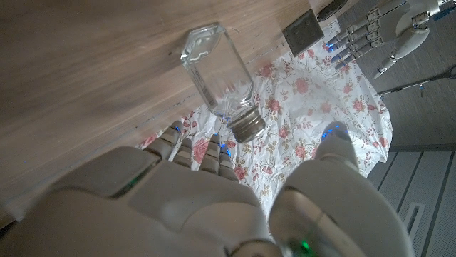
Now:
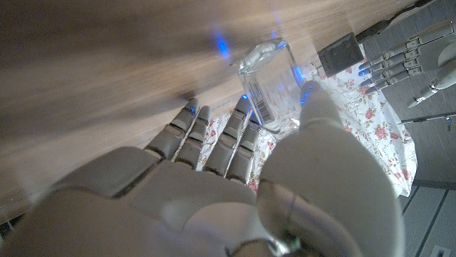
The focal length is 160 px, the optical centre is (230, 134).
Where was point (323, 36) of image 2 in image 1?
[274, 15]
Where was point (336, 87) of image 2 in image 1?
[314, 65]
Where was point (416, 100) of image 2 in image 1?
[379, 71]
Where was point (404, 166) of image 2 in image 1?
[381, 135]
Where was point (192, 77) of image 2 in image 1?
[126, 70]
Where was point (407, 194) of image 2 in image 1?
[384, 160]
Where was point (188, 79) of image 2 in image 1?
[123, 73]
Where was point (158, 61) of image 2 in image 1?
[67, 58]
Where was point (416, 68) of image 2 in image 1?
[378, 39]
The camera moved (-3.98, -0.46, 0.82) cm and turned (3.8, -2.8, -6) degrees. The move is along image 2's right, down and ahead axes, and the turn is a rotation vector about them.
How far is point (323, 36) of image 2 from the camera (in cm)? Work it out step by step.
Same point in image 1: (274, 15)
Lens distortion: small, but non-square pixels can throw off triangulation
Depth ≈ 21.2 cm
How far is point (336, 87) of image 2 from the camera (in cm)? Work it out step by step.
Same point in image 1: (314, 65)
Lens distortion: small, but non-square pixels can throw off triangulation
Depth ≈ 91.7 cm
